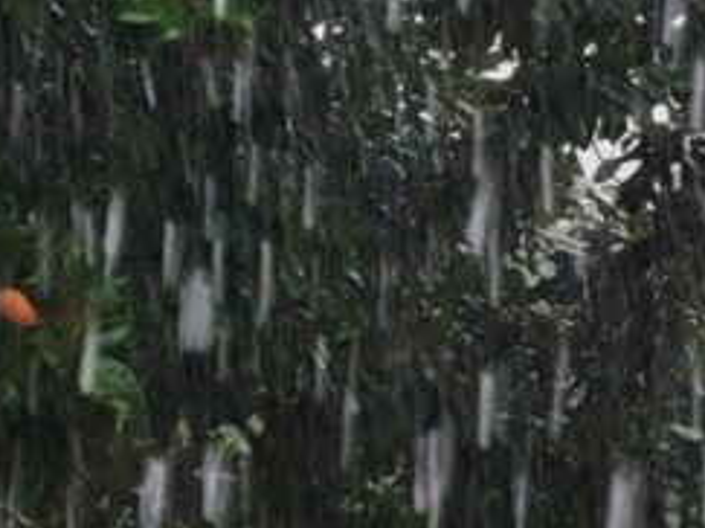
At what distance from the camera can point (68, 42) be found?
569 centimetres

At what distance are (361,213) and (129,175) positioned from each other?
3.25 ft

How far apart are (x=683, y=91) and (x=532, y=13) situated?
0.62 m

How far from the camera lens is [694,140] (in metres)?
6.94

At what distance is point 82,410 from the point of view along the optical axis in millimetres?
5158

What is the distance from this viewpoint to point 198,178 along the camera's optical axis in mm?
5722

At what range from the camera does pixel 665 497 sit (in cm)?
727

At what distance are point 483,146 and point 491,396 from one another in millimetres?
700

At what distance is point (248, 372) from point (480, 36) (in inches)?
43.5

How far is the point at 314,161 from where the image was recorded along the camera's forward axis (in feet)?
20.2

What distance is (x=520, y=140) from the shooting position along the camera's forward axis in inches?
267

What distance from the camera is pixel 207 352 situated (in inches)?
235

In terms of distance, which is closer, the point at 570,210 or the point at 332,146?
the point at 332,146

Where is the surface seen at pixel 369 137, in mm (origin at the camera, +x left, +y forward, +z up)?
(-49, 6724, 338)

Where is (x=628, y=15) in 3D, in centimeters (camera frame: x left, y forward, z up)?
(-71, 642, 64)

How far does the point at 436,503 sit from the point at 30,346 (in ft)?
6.55

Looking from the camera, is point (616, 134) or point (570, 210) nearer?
point (616, 134)

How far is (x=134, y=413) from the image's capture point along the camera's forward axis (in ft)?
16.3

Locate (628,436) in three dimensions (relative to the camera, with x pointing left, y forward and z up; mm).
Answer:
(-793, 7121, -498)

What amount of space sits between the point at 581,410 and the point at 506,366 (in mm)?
264

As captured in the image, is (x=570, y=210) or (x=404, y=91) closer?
(x=404, y=91)
